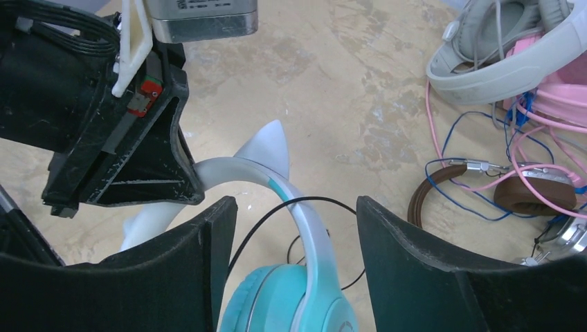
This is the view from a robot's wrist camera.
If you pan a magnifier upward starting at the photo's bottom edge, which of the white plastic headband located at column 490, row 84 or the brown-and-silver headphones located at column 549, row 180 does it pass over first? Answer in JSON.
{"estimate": "the brown-and-silver headphones"}
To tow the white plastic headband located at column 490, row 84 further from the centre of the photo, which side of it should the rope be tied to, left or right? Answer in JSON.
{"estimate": "right"}
